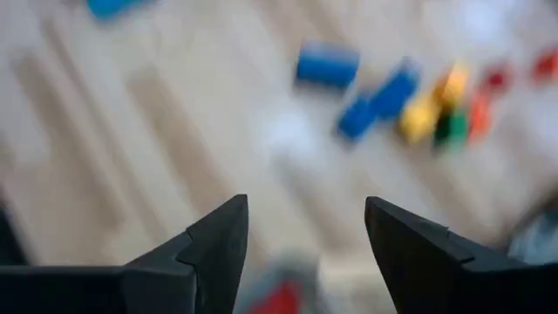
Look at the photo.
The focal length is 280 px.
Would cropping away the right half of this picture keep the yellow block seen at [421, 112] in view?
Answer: No
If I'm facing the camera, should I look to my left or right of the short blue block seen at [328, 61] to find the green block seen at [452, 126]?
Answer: Left
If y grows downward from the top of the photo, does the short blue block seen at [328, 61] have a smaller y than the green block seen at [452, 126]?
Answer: Yes
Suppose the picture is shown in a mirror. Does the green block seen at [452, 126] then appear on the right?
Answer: No
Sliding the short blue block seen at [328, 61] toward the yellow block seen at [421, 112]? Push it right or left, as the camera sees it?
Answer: Right
